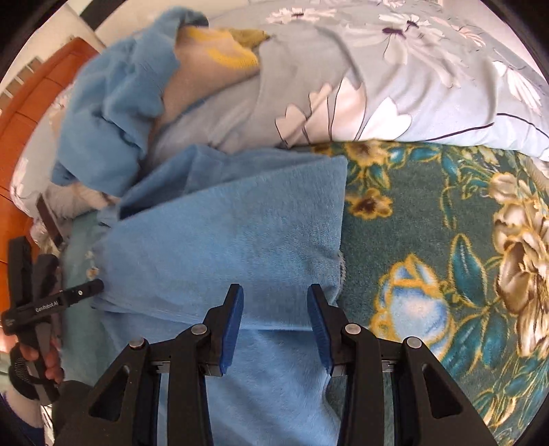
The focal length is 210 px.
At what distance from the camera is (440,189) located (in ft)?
0.43

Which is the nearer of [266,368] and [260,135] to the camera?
[266,368]

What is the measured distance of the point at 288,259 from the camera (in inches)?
5.30

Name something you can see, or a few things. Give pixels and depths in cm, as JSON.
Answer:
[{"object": "blue garment", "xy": [227, 253], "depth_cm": 14.8}, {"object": "bed", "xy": [429, 247], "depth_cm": 12.4}]

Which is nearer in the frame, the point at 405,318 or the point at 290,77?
the point at 405,318

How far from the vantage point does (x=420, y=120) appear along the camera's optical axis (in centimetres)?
12.6

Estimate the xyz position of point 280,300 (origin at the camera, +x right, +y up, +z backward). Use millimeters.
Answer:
(4, -42, -132)

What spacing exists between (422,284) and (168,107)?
282 millimetres

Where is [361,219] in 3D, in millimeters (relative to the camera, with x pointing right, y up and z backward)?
(65, 12, -148)

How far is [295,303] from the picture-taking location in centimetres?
12.9

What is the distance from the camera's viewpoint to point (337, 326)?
0.260 ft

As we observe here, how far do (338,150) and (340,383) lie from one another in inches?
7.40

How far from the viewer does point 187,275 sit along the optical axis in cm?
15.9

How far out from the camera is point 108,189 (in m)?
0.17

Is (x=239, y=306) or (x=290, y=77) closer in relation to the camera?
(x=239, y=306)

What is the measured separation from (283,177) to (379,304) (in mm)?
112

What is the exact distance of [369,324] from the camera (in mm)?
124

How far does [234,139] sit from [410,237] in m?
0.18
